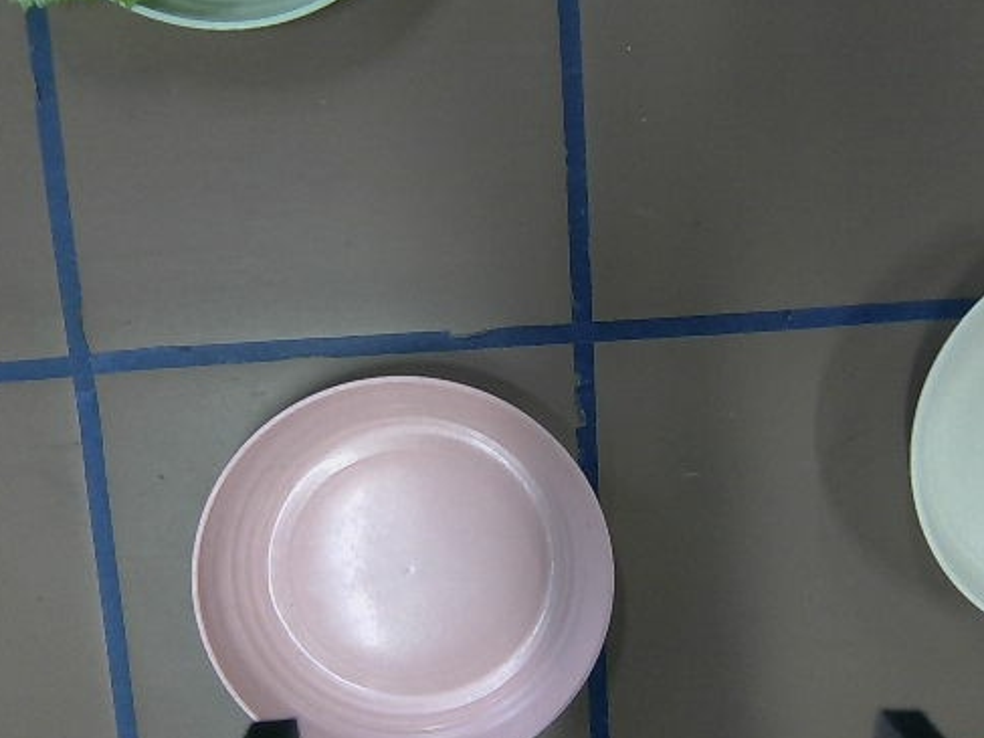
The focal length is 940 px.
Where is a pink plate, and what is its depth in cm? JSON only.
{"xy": [407, 579], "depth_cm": 47.3}
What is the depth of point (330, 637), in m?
0.476
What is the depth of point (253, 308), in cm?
45.5
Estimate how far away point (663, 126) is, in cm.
44.6
